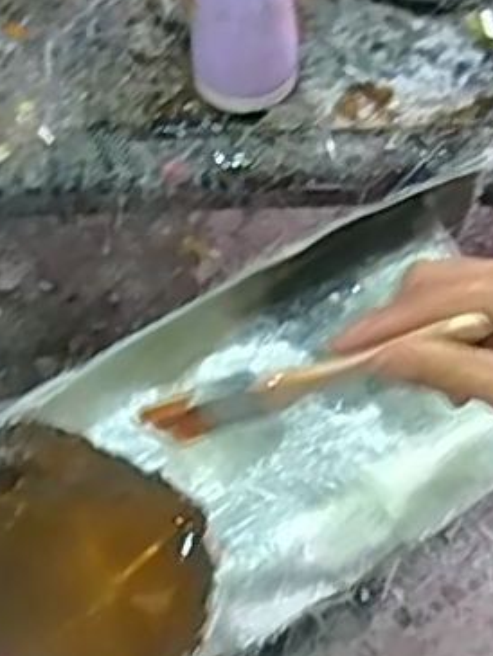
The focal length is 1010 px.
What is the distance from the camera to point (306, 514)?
1.913ft

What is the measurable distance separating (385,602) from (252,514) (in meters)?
0.85

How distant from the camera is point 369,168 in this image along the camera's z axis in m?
0.81

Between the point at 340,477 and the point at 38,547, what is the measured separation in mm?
175

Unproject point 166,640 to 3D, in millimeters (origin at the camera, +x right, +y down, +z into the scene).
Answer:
(-41, 160, 524)

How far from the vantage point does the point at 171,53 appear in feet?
2.76

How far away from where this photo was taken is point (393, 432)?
0.59 metres

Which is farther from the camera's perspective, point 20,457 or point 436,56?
point 436,56

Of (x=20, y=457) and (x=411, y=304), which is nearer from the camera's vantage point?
(x=411, y=304)

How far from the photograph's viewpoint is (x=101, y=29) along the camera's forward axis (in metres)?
0.86

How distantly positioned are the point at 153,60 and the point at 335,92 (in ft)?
0.51

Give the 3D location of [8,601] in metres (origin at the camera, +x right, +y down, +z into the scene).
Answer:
(-0.117, 0.134, 0.502)

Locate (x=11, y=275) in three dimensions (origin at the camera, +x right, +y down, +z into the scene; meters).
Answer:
(-0.360, -0.080, 1.544)

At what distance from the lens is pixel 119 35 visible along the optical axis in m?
0.86

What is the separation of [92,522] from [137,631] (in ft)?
0.20

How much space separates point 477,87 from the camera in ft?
2.73

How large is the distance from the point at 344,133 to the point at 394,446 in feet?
1.05

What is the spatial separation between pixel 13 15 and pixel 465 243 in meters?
0.90

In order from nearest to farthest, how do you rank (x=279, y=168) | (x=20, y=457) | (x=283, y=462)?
(x=20, y=457) → (x=283, y=462) → (x=279, y=168)

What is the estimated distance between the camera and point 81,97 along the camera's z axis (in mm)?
835

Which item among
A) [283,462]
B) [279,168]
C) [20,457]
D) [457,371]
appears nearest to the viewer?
[457,371]

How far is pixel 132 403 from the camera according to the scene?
1.893ft

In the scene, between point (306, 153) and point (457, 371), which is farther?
point (306, 153)
